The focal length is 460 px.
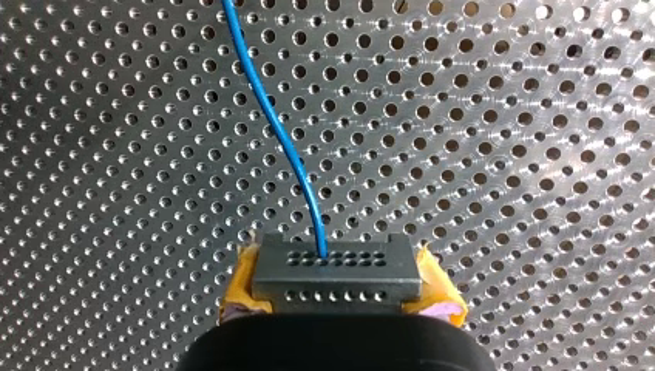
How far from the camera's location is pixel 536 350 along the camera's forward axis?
0.335m

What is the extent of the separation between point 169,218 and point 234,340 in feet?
0.955

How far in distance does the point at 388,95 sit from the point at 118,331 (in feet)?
0.984

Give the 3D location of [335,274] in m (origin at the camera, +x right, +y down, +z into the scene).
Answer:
(0.002, 0.019, 0.115)

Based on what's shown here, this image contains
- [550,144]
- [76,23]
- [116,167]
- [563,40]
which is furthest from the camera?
[116,167]

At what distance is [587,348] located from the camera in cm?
32.6

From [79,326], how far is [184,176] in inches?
7.14

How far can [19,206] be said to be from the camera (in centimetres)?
37.1

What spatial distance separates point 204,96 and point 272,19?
6.9cm

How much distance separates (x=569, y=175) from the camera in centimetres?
28.9

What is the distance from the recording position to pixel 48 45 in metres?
0.320

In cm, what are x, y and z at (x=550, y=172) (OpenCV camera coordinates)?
(13.7, -1.6, 29.0)

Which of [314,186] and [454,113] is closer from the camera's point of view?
[454,113]

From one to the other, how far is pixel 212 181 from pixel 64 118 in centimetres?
11.6

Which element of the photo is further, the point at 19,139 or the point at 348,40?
the point at 19,139

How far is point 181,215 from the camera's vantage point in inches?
13.84

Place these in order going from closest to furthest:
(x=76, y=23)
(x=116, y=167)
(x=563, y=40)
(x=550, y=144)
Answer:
(x=563, y=40)
(x=550, y=144)
(x=76, y=23)
(x=116, y=167)

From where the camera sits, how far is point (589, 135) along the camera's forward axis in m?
0.279

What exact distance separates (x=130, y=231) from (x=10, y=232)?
113 mm

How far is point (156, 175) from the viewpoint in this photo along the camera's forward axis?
340 millimetres

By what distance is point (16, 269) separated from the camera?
39.5cm

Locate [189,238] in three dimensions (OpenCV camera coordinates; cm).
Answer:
(-10.7, 3.1, 35.4)

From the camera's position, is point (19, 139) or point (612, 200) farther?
point (19, 139)
